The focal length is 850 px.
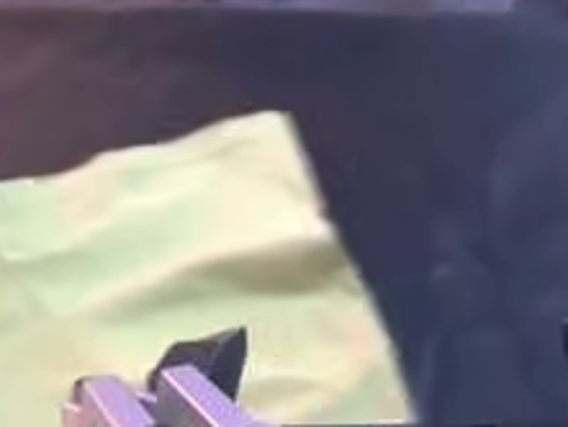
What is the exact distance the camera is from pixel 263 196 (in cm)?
36.8

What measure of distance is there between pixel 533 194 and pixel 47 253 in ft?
0.67

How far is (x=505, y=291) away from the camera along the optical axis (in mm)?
312

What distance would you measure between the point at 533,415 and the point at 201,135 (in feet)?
0.68

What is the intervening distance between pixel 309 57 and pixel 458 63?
0.259ft

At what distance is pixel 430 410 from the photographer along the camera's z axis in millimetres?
285

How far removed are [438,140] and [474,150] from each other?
18mm

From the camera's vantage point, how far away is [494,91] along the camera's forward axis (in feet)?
1.29

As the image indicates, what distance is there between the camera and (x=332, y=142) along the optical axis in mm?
390

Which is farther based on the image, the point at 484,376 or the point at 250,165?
the point at 250,165

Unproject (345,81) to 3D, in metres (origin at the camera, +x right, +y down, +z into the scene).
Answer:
(0.032, -0.067, 0.422)

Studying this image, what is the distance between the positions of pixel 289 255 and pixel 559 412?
0.394ft

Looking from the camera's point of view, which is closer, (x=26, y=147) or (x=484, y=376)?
(x=484, y=376)

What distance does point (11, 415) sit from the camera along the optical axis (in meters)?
0.31

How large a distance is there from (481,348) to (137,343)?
0.13m

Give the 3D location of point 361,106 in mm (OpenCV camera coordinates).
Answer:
(38, -52, 405)

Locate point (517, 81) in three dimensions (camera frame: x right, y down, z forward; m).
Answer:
(0.114, -0.064, 0.398)

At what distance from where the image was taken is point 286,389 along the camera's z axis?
0.979ft

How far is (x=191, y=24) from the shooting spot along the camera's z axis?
1.596 ft

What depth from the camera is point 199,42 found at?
1.547 ft
